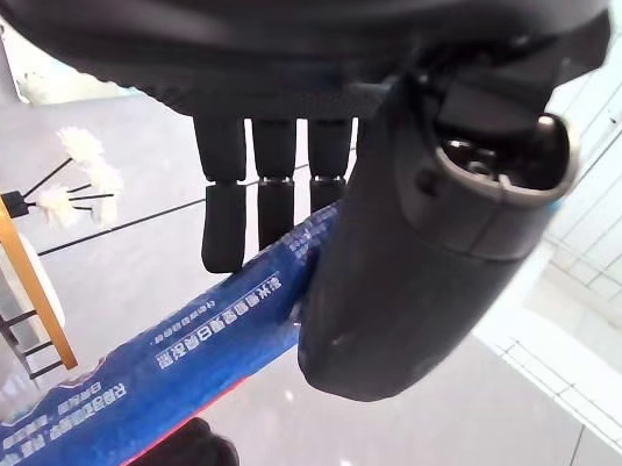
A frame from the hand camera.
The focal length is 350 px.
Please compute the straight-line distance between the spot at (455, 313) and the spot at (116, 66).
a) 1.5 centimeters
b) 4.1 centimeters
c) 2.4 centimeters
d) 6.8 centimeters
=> d) 6.8 centimeters
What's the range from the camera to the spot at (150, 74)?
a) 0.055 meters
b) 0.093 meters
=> a) 0.055 meters
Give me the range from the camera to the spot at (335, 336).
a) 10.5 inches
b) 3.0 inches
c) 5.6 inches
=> b) 3.0 inches
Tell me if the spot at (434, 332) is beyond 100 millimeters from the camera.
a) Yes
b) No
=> b) No
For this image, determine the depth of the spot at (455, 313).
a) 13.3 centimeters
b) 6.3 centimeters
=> b) 6.3 centimeters
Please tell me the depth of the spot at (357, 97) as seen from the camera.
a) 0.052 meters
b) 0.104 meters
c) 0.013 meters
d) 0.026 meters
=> b) 0.104 meters
